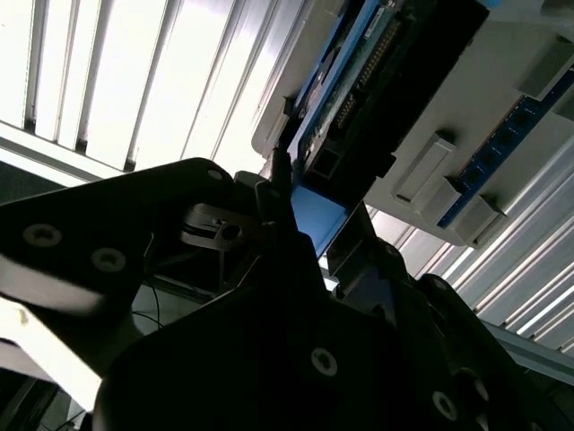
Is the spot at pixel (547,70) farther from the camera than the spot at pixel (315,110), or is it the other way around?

the spot at pixel (547,70)

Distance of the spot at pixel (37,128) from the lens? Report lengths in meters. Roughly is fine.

about 0.27m

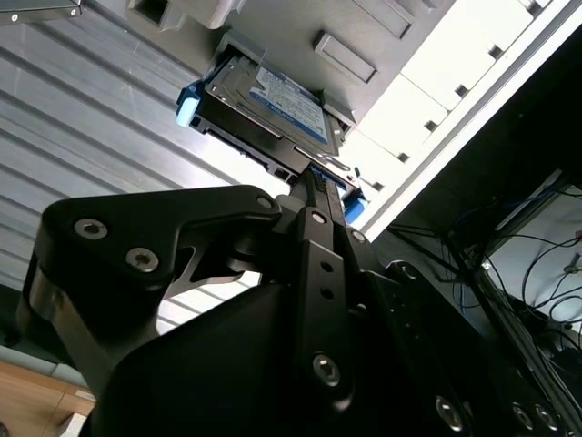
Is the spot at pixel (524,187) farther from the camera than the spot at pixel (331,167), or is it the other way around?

the spot at pixel (524,187)

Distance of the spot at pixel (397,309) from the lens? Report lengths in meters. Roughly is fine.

about 0.09m

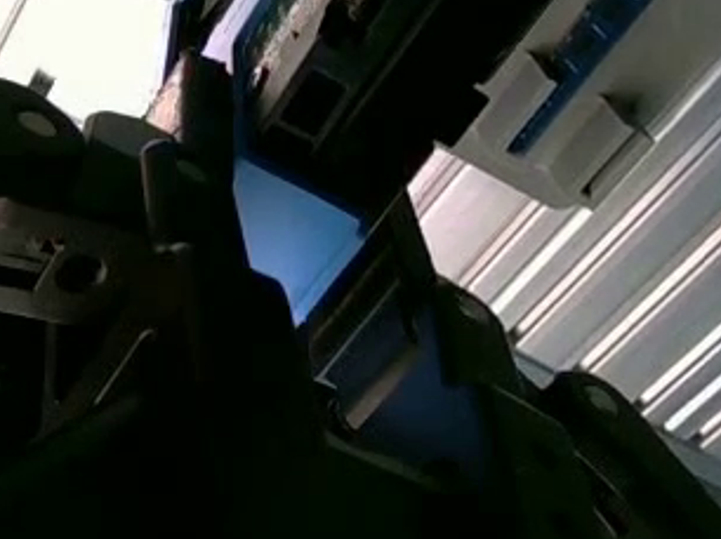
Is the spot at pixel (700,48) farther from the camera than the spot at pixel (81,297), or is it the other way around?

the spot at pixel (700,48)

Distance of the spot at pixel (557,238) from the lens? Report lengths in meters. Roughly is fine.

about 0.41m

